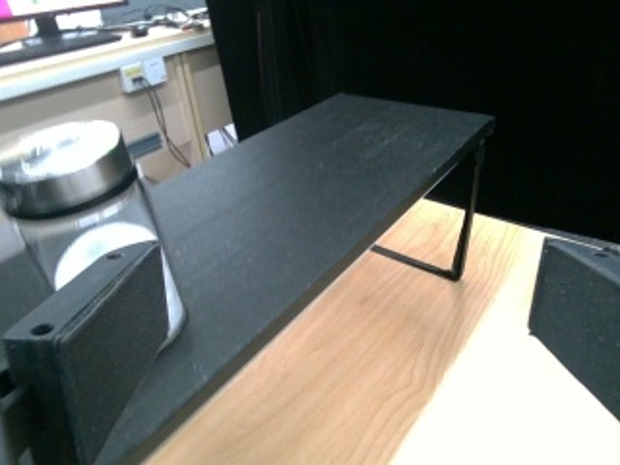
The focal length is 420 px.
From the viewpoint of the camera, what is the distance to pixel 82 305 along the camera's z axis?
70mm

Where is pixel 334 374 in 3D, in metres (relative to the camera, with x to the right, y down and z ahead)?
(0.030, 0.180, 0.532)

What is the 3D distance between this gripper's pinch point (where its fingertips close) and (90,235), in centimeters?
17.0

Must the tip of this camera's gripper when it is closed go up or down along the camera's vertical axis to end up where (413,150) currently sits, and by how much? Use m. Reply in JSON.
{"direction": "up", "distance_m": 0.093}

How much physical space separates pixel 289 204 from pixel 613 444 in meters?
0.413

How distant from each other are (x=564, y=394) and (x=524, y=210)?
90.8 centimetres

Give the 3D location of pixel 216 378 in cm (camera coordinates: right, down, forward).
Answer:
(-5.1, 7.9, 22.7)

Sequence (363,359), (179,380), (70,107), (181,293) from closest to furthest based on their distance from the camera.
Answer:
1. (179,380)
2. (181,293)
3. (363,359)
4. (70,107)

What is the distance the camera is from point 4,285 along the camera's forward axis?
0.999 ft

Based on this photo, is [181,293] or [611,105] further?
[611,105]

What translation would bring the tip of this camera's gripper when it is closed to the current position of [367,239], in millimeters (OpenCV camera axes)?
(37, -2, 213)

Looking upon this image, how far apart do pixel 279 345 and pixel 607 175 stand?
101.2cm

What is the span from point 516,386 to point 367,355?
0.586 feet

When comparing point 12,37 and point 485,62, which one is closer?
point 485,62

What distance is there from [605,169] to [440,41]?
1.850 ft

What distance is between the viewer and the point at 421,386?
1.664 ft

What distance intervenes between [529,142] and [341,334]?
91.8 cm

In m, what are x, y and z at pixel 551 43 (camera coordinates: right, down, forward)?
(0.596, -0.467, 1.045)

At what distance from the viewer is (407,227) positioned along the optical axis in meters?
0.795

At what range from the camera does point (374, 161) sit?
42.3 cm

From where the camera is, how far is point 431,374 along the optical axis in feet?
1.707

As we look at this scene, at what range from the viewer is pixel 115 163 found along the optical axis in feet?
0.738

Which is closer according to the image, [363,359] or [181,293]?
[181,293]

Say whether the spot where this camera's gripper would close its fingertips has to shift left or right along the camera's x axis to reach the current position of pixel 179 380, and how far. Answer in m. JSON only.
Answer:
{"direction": "left", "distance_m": 0.077}

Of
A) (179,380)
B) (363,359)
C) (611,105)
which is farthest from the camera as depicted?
(611,105)

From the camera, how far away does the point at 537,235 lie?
29.25 inches

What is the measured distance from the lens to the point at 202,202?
1.242 feet
